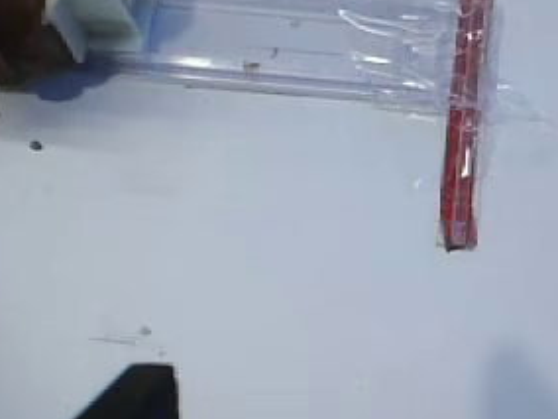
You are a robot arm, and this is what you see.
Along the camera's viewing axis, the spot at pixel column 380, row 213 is 301 millimetres out.
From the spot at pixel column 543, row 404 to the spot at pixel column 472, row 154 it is 81 millimetres.
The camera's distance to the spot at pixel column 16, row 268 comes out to 310 millimetres.
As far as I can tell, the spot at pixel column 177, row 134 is 318 millimetres from the camera.
